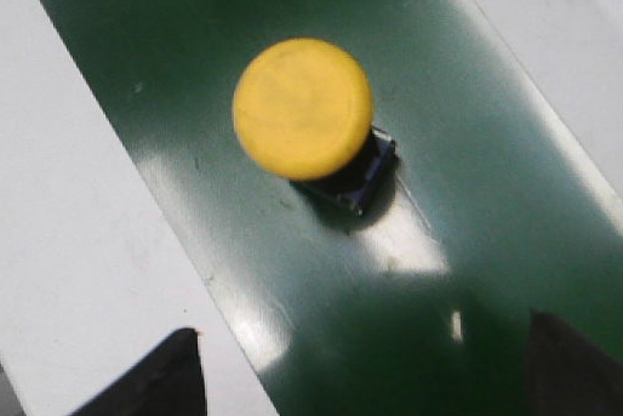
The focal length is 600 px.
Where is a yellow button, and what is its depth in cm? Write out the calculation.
Location: (302, 97)
Endpoints: (271, 172), (334, 46)
Apparent size = √((334 − 271)² + (172 − 46)²) = 141 px
Physical size ≈ 3.7 cm
Depth = focal length × physical size ÷ apparent size = 600 × 3.7 ÷ 141 = 15.7 cm
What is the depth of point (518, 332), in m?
0.21
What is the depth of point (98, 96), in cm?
23.9
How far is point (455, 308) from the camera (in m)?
0.21
